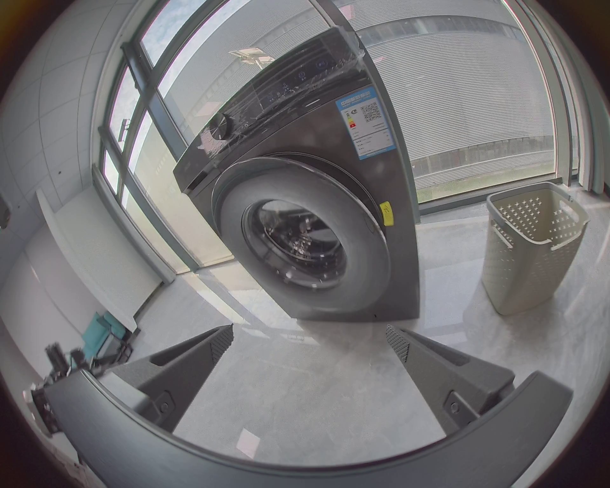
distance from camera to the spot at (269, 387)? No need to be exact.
56 cm or so.
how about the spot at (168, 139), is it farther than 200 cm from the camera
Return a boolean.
false
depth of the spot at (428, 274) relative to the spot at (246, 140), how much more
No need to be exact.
By about 35 cm.
